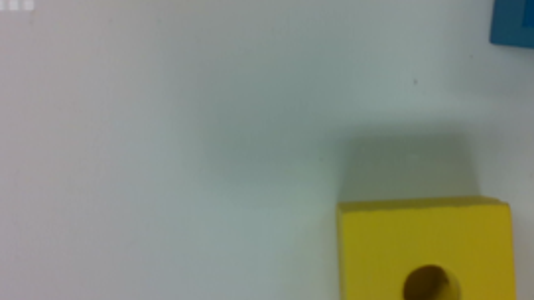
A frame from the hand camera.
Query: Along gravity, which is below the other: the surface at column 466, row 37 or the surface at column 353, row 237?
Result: The surface at column 466, row 37
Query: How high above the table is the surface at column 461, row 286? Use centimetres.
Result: 3.1 centimetres
